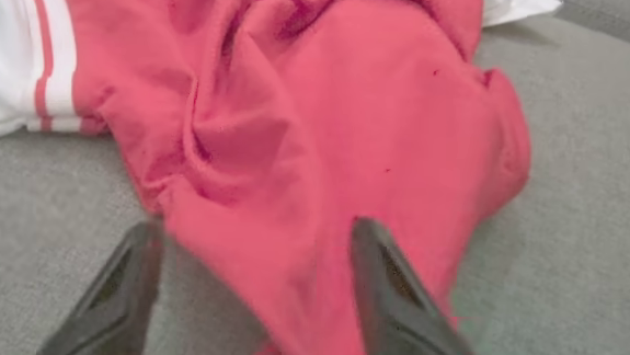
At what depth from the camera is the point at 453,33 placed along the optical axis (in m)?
0.239

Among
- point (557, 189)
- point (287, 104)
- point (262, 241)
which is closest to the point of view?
point (262, 241)

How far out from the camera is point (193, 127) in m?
0.176

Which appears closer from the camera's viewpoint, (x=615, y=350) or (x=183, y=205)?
(x=183, y=205)

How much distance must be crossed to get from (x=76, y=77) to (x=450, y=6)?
0.160 meters

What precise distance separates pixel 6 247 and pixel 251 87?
0.092 m

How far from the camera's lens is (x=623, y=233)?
0.215 meters

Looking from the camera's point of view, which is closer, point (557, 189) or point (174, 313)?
point (174, 313)

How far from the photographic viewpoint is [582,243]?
0.205 m

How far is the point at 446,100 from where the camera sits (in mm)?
178

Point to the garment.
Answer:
(289, 86)

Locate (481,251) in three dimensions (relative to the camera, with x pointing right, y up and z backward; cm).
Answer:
(5.6, -2.5, -19.1)

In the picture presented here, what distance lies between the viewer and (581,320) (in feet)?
0.594

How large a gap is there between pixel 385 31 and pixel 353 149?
0.069 meters

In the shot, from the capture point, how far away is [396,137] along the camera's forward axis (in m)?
0.174

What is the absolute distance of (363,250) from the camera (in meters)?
0.098

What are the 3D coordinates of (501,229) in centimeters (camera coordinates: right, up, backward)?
(6.6, -1.9, -20.0)

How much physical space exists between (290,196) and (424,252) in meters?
0.038
